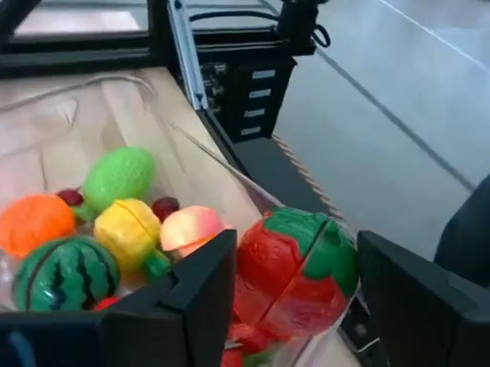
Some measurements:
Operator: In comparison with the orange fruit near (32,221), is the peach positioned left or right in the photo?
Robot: right
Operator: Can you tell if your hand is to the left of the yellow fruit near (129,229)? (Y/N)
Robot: N
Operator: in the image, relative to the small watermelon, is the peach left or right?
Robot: right
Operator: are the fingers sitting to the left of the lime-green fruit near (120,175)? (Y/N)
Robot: N
